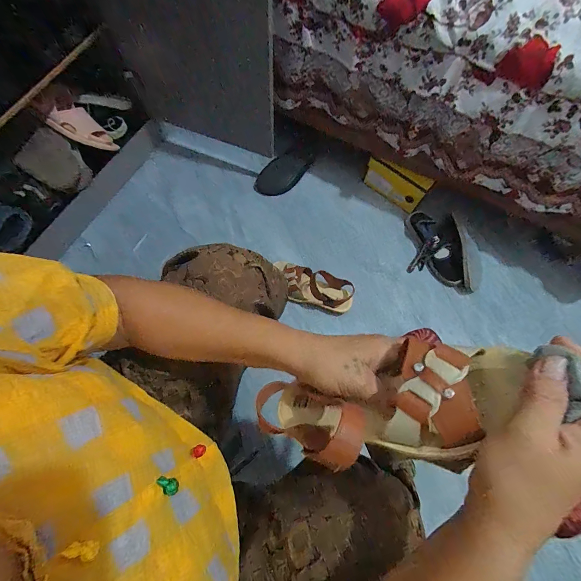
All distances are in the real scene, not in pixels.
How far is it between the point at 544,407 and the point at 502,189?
725mm

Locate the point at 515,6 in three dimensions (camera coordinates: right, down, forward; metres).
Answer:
(0.359, -0.453, 0.519)

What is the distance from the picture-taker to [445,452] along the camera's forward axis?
0.783 feet

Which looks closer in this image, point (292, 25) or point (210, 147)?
point (292, 25)

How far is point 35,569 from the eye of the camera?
0.557 ft

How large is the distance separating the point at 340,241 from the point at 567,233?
55.3cm

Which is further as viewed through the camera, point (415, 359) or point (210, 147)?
point (210, 147)

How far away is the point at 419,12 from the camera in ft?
1.827

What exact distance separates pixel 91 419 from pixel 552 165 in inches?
34.19

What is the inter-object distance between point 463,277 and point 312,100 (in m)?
0.604

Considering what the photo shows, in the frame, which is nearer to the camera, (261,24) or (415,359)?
(415,359)

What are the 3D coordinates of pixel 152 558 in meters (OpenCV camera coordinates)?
(-0.096, 0.186, 0.226)

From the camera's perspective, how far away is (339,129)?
0.851 meters

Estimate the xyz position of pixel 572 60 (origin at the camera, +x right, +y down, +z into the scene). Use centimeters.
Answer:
(45.3, -37.1, 52.4)

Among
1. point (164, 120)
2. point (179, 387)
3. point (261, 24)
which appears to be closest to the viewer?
point (179, 387)

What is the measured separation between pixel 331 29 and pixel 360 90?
136mm

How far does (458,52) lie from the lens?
57.2cm

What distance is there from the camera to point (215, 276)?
372 millimetres

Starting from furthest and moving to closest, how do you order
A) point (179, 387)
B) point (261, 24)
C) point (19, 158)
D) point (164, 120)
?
point (164, 120) > point (19, 158) > point (261, 24) > point (179, 387)

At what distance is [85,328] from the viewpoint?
27.1cm

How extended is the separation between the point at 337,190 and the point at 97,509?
35.38 inches

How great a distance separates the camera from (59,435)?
0.702 ft

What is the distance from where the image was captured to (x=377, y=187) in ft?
3.066
